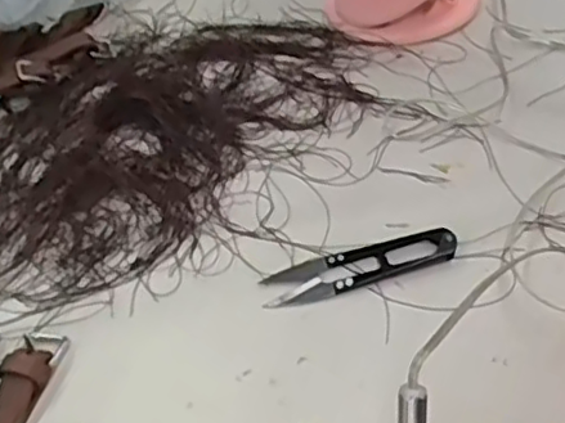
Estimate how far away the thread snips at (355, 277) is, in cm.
38.0
